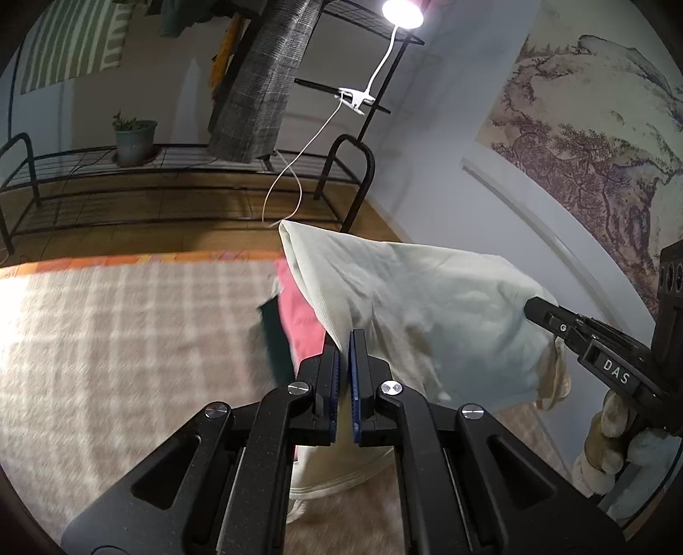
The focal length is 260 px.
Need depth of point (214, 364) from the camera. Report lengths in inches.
The distance from the camera to point (214, 364) is 9.2in.
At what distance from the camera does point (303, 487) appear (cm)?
Looking through the camera, point (303, 487) is about 10.0cm away.
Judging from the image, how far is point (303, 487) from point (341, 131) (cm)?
The segment joining point (303, 487) and point (341, 131) has a length of 146.5cm.
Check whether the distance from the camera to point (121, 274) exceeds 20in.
no
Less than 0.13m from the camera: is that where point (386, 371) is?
yes
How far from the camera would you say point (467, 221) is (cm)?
Point (467, 221) has a depth from the camera of 97.2cm.
